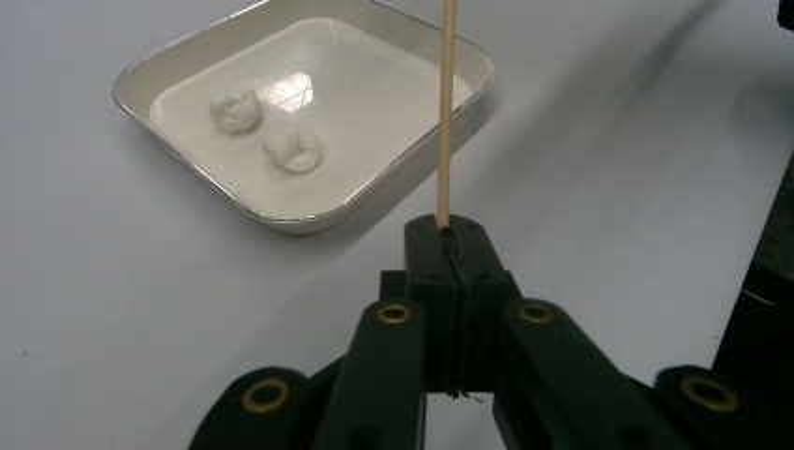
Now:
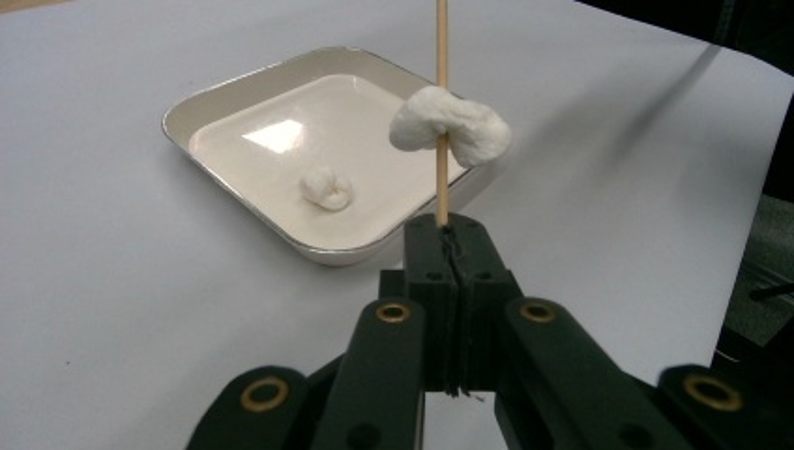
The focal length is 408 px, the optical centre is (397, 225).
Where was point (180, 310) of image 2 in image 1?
[138, 295]
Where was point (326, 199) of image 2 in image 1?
[291, 161]
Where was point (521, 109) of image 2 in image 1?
[520, 39]
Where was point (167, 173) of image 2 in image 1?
[126, 146]
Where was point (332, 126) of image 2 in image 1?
[303, 78]
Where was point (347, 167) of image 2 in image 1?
[319, 124]
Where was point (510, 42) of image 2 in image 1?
out of view
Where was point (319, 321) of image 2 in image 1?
[285, 298]
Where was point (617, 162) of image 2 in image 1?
[631, 91]
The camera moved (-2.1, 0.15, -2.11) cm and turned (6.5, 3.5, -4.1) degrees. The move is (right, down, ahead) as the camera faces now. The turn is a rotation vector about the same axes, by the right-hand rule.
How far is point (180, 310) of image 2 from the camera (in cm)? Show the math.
Match in image 1: (138, 295)
Lens distortion: small
Without the rotation = (138, 295) rotated by (-6.5, -3.5, 4.1) degrees = (88, 327)
Parallax in x = 88 - 180 = -92 px
Pixels from centre = 88 - 397 = -309 px
Depth = (focal length × move right - pixels from centre × move ahead) / parallax = (408 × (-2.1) - (-309) × (-2.11)) / (-92) = (-856.8 - 651.99) / (-92) = -1508.79 / (-92) = 16.4 cm
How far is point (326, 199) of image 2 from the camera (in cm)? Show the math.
Match in image 1: (291, 161)
Lens distortion: small
Without the rotation = (291, 161) rotated by (-6.5, -3.5, 4.1) degrees = (269, 199)
Parallax in x = 269 - 326 = -57 px
Pixels from centre = 269 - 397 = -128 px
Depth = (focal length × move right - pixels from centre × move ahead) / parallax = (408 × (-2.1) - (-128) × (-2.11)) / (-57) = (-856.8 - 270.08) / (-57) = -1126.88 / (-57) = 19.8 cm
